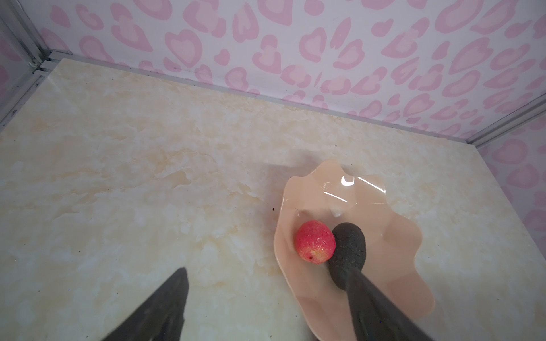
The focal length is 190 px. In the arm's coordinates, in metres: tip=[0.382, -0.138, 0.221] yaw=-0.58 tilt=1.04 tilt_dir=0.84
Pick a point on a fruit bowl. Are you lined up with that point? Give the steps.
Fruit bowl: pixel (348, 181)
Going straight down, the gripper lands at: (225, 291)
Offset right in the image: about 0.200 m
Offset up in the image: about 0.160 m
Image right, in the arm's axes = (cos(yaw), sin(yaw)) = (cos(-0.58), sin(-0.58)) = (0.836, -0.548)
Image up, in the arm's axes = (-sin(yaw), cos(yaw)) = (0.548, 0.836)
Move = offset right * image right + offset up * image up = 0.200 * (0.836, -0.548) + 0.160 * (0.548, 0.836) = (0.255, 0.024) m
Goal = tip + move = (0.382, -0.138) + (0.255, 0.024) = (0.637, -0.114) m
Distance to move = sqrt(0.255^2 + 0.024^2) = 0.256 m
Lined up (within 0.02 m)? 0.256 >= 0.02, so no
